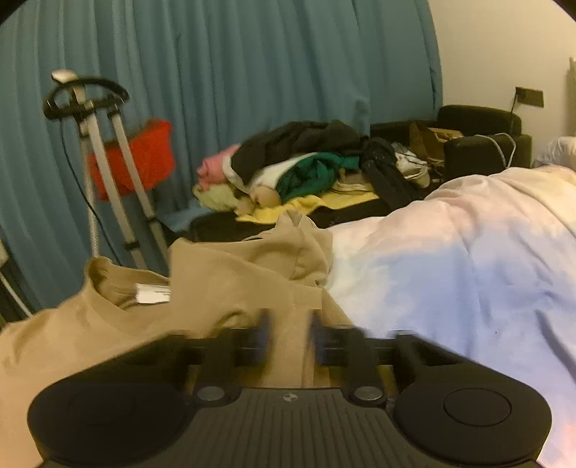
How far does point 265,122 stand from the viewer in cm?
111.7

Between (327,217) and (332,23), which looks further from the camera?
(332,23)

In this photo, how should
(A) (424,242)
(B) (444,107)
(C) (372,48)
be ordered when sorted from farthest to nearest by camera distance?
(B) (444,107), (C) (372,48), (A) (424,242)

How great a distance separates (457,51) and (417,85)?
377 mm

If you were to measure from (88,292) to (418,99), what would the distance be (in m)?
1.727

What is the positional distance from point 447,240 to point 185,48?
1244 mm

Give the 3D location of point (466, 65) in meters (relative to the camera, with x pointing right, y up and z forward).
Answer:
(1.010, 1.079, 1.011)

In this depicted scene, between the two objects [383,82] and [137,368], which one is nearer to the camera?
[137,368]

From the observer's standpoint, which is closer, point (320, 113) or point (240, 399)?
point (240, 399)

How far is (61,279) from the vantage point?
1.015 metres

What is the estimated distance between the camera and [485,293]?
0.549ft

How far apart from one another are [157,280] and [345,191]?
0.751 m

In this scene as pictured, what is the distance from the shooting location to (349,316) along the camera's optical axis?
167mm

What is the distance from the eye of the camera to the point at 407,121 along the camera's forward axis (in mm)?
1308

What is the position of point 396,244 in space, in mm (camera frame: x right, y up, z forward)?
(90, 6, 218)

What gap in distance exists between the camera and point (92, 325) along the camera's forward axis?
16.7cm

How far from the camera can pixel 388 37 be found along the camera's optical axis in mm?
1050

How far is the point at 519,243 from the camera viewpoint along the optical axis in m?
0.199

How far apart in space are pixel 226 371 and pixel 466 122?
1596 millimetres

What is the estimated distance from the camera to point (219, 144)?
1.097 m

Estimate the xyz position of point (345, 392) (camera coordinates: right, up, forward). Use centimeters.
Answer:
(1.4, -3.7, 6.3)

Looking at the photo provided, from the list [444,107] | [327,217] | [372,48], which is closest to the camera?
[327,217]

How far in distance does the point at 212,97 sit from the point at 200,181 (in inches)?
15.82
